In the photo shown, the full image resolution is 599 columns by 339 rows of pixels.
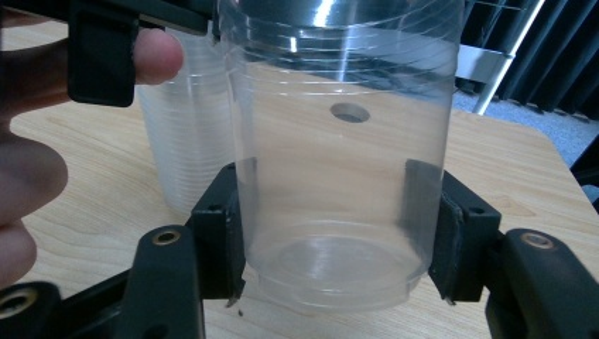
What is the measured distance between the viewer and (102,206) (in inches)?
8.96

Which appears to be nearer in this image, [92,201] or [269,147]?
[269,147]

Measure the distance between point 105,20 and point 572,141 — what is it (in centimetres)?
218.9

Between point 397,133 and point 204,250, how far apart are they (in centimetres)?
5.2

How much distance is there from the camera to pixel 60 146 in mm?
275

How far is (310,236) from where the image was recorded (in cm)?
7.3

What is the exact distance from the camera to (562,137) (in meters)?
1.671

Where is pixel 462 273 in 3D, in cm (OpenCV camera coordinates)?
(4.0, 2.6, 7.5)

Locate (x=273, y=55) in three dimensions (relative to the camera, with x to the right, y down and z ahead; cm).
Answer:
(-0.5, -2.4, 6.6)

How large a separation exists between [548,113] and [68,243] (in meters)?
2.425

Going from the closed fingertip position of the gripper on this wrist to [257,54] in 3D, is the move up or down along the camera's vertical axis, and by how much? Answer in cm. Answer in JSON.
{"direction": "up", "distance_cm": 3.2}

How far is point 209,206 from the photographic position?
0.239 ft

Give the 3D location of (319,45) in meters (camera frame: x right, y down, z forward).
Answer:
(0.004, -0.026, 0.064)

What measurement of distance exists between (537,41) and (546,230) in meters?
2.011

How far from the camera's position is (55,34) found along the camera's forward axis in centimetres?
47.2

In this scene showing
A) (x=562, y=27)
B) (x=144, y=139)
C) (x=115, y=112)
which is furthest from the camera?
(x=562, y=27)

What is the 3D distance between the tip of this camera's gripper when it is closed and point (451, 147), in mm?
286

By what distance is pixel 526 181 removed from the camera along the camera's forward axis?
1.025ft

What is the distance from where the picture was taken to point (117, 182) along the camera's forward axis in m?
0.248

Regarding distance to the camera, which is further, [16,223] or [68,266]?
[68,266]

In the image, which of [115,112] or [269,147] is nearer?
[269,147]

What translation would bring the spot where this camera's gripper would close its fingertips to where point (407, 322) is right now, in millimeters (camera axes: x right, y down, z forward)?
(57, 87, 73)

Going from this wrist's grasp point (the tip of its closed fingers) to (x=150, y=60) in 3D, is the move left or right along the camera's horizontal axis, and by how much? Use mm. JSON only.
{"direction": "left", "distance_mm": 54}

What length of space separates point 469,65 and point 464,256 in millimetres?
1709

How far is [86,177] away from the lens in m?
0.249

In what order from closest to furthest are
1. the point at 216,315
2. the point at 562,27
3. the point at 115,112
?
the point at 216,315 < the point at 115,112 < the point at 562,27
